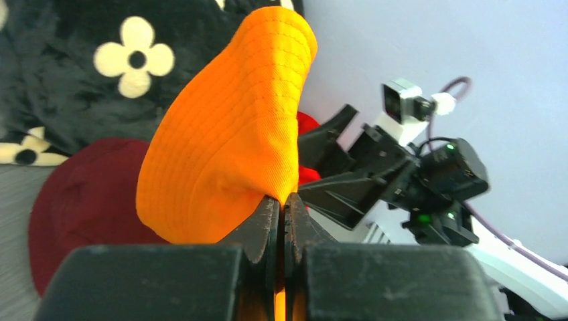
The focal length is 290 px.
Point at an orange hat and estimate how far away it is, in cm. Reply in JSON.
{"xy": [222, 158], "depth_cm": 15.1}
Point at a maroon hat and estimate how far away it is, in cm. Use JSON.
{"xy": [84, 210], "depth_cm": 30.2}
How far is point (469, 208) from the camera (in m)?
0.409
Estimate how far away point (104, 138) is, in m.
0.440
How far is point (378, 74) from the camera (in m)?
0.727
